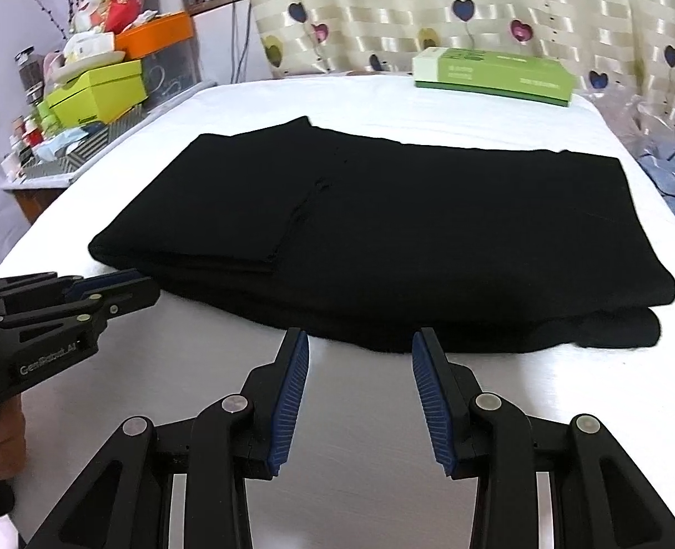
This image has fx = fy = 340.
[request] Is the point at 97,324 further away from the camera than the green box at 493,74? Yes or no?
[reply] no
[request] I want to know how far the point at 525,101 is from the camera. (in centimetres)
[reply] It's 37.7 cm away.
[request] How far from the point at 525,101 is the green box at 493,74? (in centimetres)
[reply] 5.9 cm
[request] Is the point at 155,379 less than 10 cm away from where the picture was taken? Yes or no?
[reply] no
